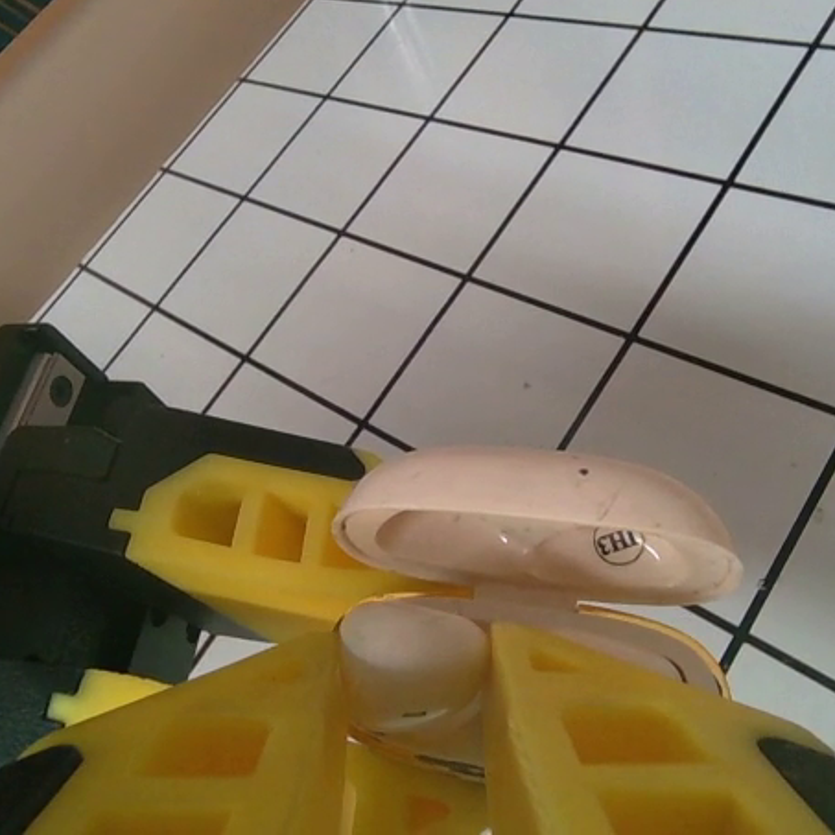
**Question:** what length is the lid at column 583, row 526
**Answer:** 4.9 cm

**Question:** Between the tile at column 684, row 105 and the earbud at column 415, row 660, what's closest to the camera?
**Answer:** The earbud

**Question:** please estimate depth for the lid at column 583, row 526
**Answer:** 9.7 cm

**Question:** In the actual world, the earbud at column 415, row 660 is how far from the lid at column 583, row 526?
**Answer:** 3.0 cm

